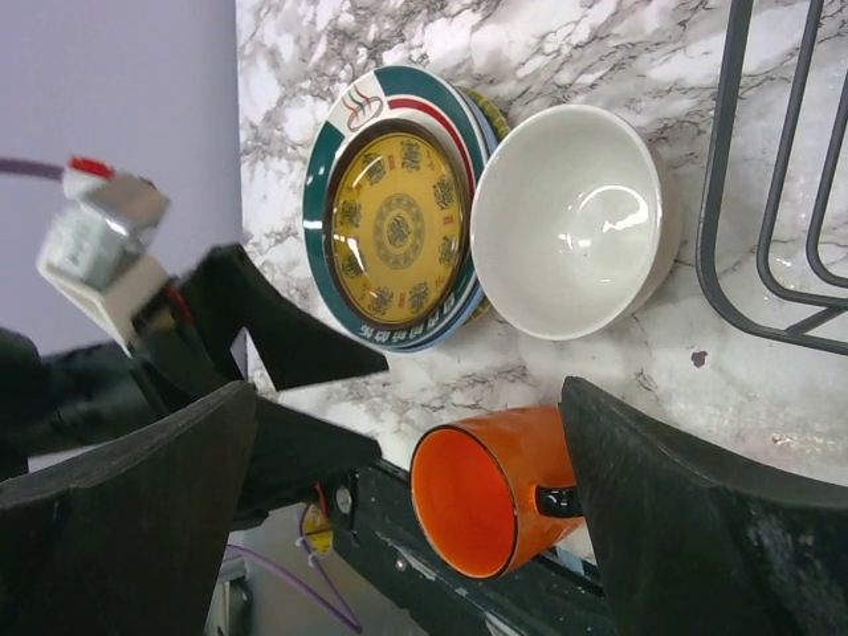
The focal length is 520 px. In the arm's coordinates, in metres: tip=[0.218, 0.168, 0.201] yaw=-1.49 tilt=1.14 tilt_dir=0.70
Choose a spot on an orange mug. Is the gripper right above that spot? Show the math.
Orange mug: pixel (496, 500)
Going straight down, the gripper lands at: (703, 347)
Gap right in the image ≈ -0.112 m
Gap up in the image ≈ -0.103 m
Image right, in the arm's axes = (cos(yaw), sin(yaw)) = (cos(-1.49), sin(-1.49)) = (0.081, -0.997)
Image up, in the arm's axes = (-sin(yaw), cos(yaw)) = (0.997, 0.081)
Move = gap right · image right + gap up · image up = -0.112 · (0.081, -0.997) + (-0.103) · (0.997, 0.081) = (-0.112, 0.103) m
Target = tip + move = (0.218, 0.168) + (-0.112, 0.103) = (0.106, 0.271) m
Distance to move = √((-0.112)² + 0.103²) = 0.152 m
Lined up (within 0.02 m)? 0.152 ≥ 0.02, so no
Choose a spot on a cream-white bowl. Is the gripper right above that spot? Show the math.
Cream-white bowl: pixel (575, 212)
Going straight down, the gripper lands at: (703, 347)
Gap right in the image ≈ -0.073 m
Gap up in the image ≈ 0.077 m
Image right, in the arm's axes = (cos(yaw), sin(yaw)) = (cos(-1.49), sin(-1.49)) = (0.081, -0.997)
Image up, in the arm's axes = (-sin(yaw), cos(yaw)) = (0.997, 0.081)
Move = gap right · image right + gap up · image up = -0.073 · (0.081, -0.997) + 0.077 · (0.997, 0.081) = (0.071, 0.079) m
Target = tip + move = (0.218, 0.168) + (0.071, 0.079) = (0.289, 0.247) m
Distance to move = √(0.071² + 0.079²) = 0.106 m
Lined up (within 0.02 m)? 0.106 ≥ 0.02, so no
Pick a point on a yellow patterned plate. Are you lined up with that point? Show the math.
Yellow patterned plate: pixel (395, 215)
Going straight down, the gripper lands at: (703, 347)
Gap right in the image ≈ -0.201 m
Gap up in the image ≈ 0.088 m
Image right, in the arm's axes = (cos(yaw), sin(yaw)) = (cos(-1.49), sin(-1.49)) = (0.081, -0.997)
Image up, in the arm's axes = (-sin(yaw), cos(yaw)) = (0.997, 0.081)
Move = gap right · image right + gap up · image up = -0.201 · (0.081, -0.997) + 0.088 · (0.997, 0.081) = (0.071, 0.208) m
Target = tip + move = (0.218, 0.168) + (0.071, 0.208) = (0.289, 0.376) m
Distance to move = √(0.071² + 0.208²) = 0.220 m
Lined up (within 0.02 m)? 0.220 ≥ 0.02, so no
